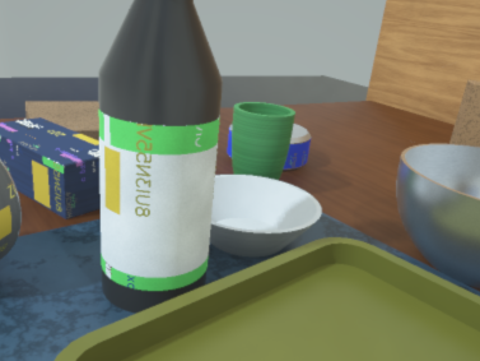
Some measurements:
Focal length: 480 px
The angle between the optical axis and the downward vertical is 69 degrees.
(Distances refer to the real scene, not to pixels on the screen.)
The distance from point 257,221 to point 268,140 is 6.6 cm.
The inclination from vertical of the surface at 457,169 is 8 degrees.
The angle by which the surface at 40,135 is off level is 0 degrees.
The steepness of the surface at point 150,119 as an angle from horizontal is 89 degrees.
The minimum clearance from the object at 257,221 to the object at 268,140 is 1.8 cm.
